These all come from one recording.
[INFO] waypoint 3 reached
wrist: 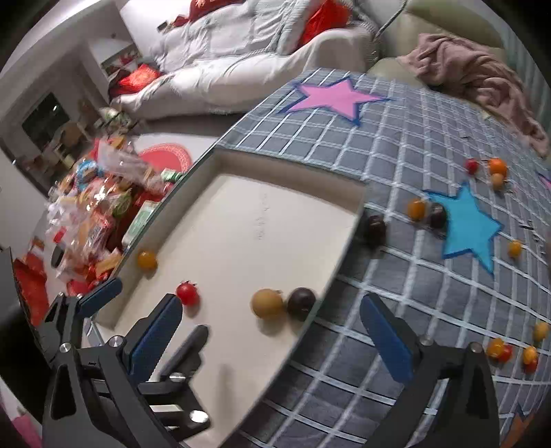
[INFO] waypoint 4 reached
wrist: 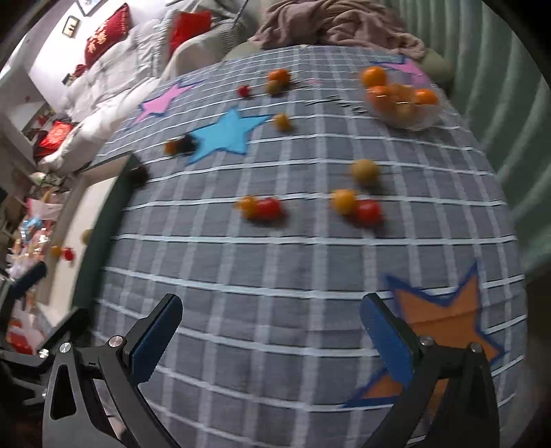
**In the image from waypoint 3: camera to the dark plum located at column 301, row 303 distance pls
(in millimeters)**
153 millimeters

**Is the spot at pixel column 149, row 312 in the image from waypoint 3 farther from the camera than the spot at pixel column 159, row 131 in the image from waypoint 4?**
no

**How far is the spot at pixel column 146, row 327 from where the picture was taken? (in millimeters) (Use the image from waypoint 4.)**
76 millimeters

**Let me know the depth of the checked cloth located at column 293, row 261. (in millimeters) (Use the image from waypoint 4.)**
163 millimeters

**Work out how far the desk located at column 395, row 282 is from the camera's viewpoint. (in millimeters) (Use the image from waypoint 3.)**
162 millimeters

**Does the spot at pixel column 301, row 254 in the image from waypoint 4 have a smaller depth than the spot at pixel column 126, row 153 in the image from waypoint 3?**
yes

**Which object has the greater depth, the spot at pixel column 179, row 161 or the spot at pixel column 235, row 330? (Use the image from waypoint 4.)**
the spot at pixel column 179, row 161

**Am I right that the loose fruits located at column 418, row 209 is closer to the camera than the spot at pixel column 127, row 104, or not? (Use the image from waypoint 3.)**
yes

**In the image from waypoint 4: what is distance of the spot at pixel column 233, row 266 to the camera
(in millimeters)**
172 millimeters

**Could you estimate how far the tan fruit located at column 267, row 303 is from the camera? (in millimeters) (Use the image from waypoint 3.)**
158 millimeters

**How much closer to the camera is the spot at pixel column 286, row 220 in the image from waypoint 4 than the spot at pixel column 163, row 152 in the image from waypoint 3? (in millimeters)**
583 millimeters

